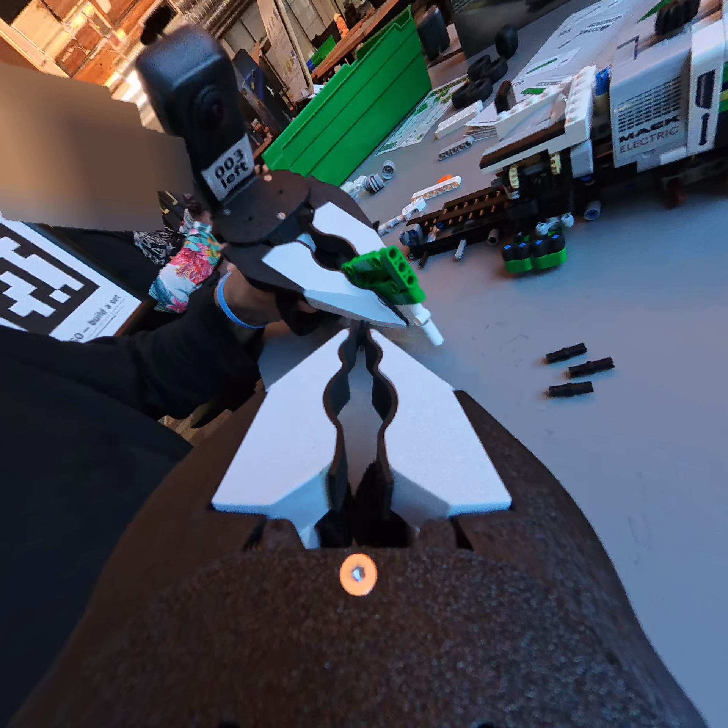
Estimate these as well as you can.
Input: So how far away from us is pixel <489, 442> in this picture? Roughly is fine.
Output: 8 cm
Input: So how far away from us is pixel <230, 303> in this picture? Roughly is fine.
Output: 28 cm
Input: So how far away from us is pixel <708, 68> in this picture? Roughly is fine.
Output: 11 cm
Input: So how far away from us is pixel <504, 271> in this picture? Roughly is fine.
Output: 20 cm
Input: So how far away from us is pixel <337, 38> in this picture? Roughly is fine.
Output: 382 cm
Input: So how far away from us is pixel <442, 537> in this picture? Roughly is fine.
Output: 6 cm
